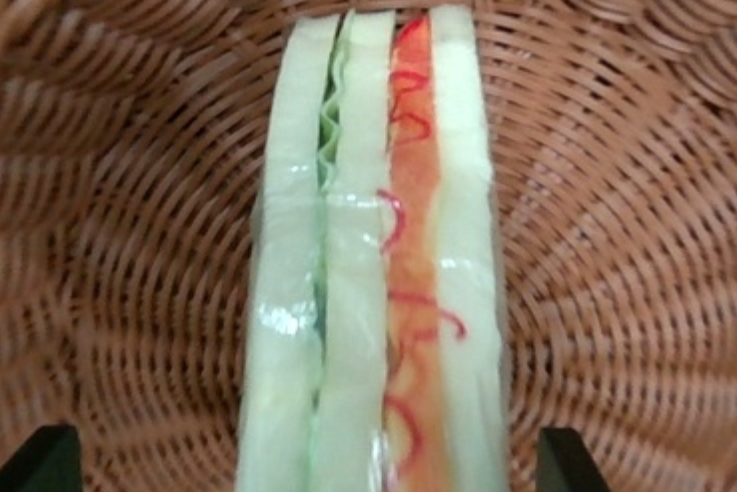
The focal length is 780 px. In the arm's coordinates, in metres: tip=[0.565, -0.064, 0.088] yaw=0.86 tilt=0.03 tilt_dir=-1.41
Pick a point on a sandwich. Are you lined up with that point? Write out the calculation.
Sandwich: at (368, 341)
Where the gripper would land: (315, 438)
Error right in the picture ≈ 0.012 m
Error up in the picture ≈ 0.026 m
Picture right, in the arm's axes = (cos(yaw), sin(yaw)) = (cos(0.86), sin(0.86)) = (0.652, 0.758)
Picture up, in the arm's axes = (-sin(yaw), cos(yaw)) = (-0.758, 0.652)
Move = error right * picture right + error up * picture up = 0.012 * (0.652, 0.758) + 0.026 * (-0.758, 0.652) = (-0.012, 0.026) m
Goal = tip + move = (0.565, -0.064) + (-0.012, 0.026) = (0.553, -0.038) m
Length of the move = sqrt((-0.012)^2 + 0.026^2) = 0.029 m
Lined up (within 0.02 m)? 0.029 >= 0.02, so no
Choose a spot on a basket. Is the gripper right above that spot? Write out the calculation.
Basket: at (728, 99)
Where the gripper would land: (315, 438)
Error right in the picture ≈ 0.110 m
Error up in the picture ≈ 0.066 m
Picture right, in the arm's axes = (cos(yaw), sin(yaw)) = (cos(0.86), sin(0.86)) = (0.652, 0.758)
Picture up, in the arm's axes = (-sin(yaw), cos(yaw)) = (-0.758, 0.652)
Move = error right * picture right + error up * picture up = 0.110 * (0.652, 0.758) + 0.066 * (-0.758, 0.652) = (0.022, 0.126) m
Goal = tip + move = (0.565, -0.064) + (0.022, 0.126) = (0.587, 0.062) m
Length of the move = sqrt(0.022^2 + 0.126^2) = 0.128 m
Lined up (within 0.02 m)? 0.128 >= 0.02, so no
